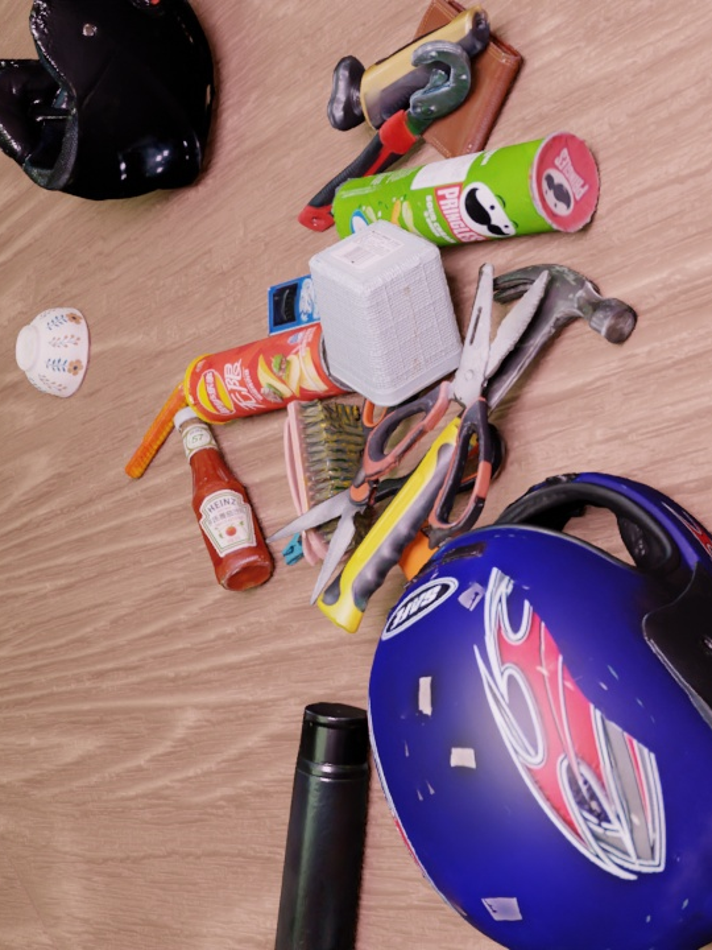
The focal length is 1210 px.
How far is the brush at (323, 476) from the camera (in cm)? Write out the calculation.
Edge pixels: (322, 399), (320, 561)
Actual size parallel to the image plane: about 14.5 cm
Apparent size = sqrt((322 - 320)^2 + (561 - 399)^2) = 162 px
Depth = focal length * actual size / apparent size = 1210 * 14.5 / 162 = 108.3 cm
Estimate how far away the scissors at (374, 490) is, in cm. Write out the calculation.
Edge pixels: (284, 554), (494, 427)
Actual size parallel to the image plane: about 20.2 cm
Apparent size = sqrt((494 - 284)^2 + (554 - 427)^2) = 245 px
Depth = focal length * actual size / apparent size = 1210 * 20.2 / 245 = 99.8 cm
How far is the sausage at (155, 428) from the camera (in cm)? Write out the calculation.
Edge pixels: (184, 387), (127, 475)
Actual size parallel to the image plane: about 11.5 cm
Apparent size = sqrt((184 - 127)^2 + (475 - 387)^2) = 105 px
Depth = focal length * actual size / apparent size = 1210 * 11.5 / 105 = 132.5 cm
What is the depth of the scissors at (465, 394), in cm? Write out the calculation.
Edge pixels: (528, 283), (456, 528)
Actual size parallel to the image plane: about 19.0 cm
Apparent size = sqrt((528 - 456)^2 + (528 - 283)^2) = 255 px
Depth = focal length * actual size / apparent size = 1210 * 19.0 / 255 = 90.2 cm
